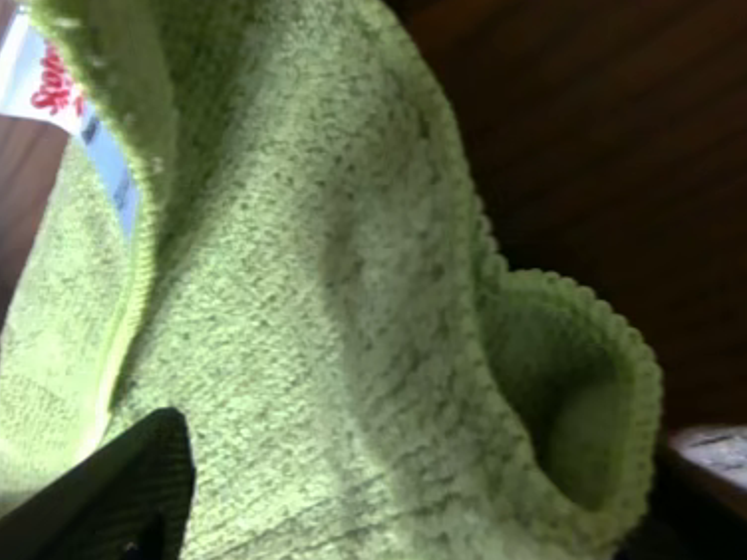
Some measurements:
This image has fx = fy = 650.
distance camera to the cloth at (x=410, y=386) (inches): 3.5
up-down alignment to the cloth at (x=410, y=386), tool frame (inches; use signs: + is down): -0.5
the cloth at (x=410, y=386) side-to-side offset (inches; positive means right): 0.2
